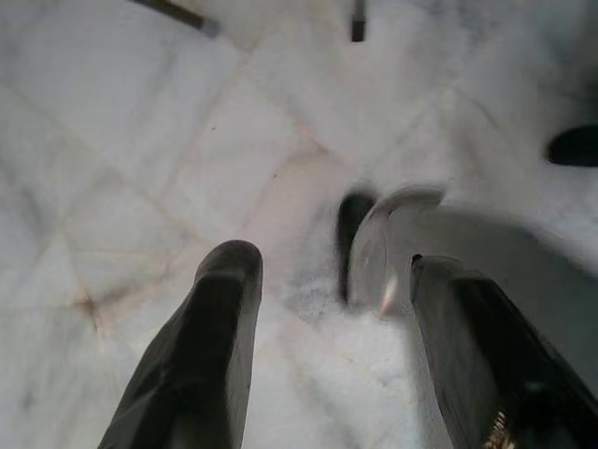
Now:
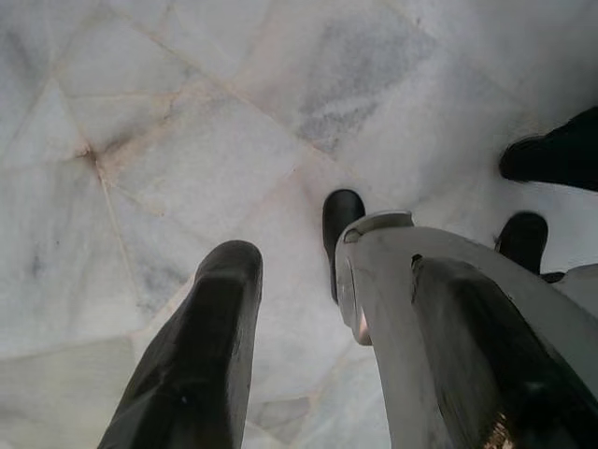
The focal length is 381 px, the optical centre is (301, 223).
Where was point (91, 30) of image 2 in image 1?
[98, 192]
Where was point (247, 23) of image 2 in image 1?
[243, 199]
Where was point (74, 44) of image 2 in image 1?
[81, 203]
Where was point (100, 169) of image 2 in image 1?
[97, 319]
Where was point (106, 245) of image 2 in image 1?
[97, 387]
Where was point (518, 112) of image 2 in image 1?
hidden
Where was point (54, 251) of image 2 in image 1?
[48, 388]
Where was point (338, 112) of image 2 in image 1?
[324, 287]
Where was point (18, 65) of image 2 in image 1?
[28, 218]
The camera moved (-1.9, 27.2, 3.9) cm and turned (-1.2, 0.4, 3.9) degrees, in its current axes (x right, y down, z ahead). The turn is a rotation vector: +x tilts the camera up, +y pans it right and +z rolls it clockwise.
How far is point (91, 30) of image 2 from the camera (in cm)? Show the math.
In image 1: (98, 192)
Lens distortion: small
Without the rotation = (98, 192) rotated by (1.2, -0.4, -3.9) degrees = (92, 198)
Parallax in y = 198 − 30 = 168 px
Pixels from centre = 198 − 223 = -25 px
Depth = (focal length × move down − pixels from centre × move ahead) ÷ parallax = (381 × 27.2 − (-25) × 3.9) ÷ 168 = (10363.2 − (-97.5)) ÷ 168 = 10460.7 ÷ 168 = 62.3 cm
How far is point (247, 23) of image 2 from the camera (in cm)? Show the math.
In image 1: (243, 199)
Lens distortion: small
Without the rotation = (243, 199) rotated by (1.2, -0.4, -3.9) degrees = (238, 195)
Parallax in y = 195 − 23 = 172 px
Pixels from centre = 195 − 223 = -28 px
Depth = (focal length × move down − pixels from centre × move ahead) ÷ parallax = (381 × 27.2 − (-28) × 3.9) ÷ 172 = (10363.2 − (-109.2)) ÷ 172 = 10472.4 ÷ 172 = 60.9 cm
